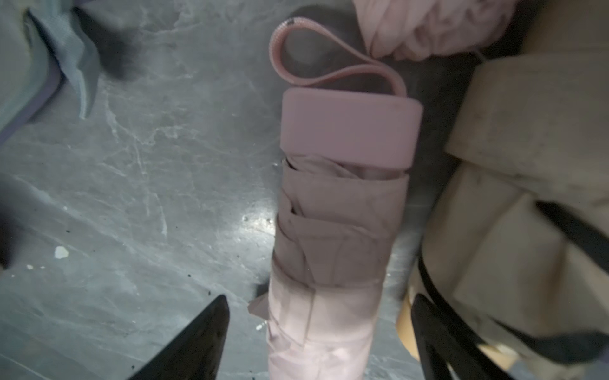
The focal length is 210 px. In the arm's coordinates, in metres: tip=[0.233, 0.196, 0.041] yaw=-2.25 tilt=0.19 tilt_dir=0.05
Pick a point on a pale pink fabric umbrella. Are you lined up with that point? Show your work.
Pale pink fabric umbrella: pixel (413, 29)
Spot straight below the gripper: (315, 306)
Error right in the image ~ 0.028 m
Error up in the image ~ 0.099 m
Image right, in the arm's axes = (cos(yaw), sin(yaw)) = (cos(-2.25), sin(-2.25)) = (-0.628, -0.778)
Image up, in the arm's axes = (-sin(yaw), cos(yaw)) = (0.778, -0.628)
Move = error right * image right + error up * image up = 0.028 * (-0.628, -0.778) + 0.099 * (0.778, -0.628) = (0.059, -0.084) m
Target = tip + move = (0.233, 0.196) + (0.059, -0.084) = (0.292, 0.112) m
Distance to move = sqrt(0.059**2 + (-0.084)**2) = 0.103 m
Lined up (within 0.02 m)? 0.103 >= 0.02, so no
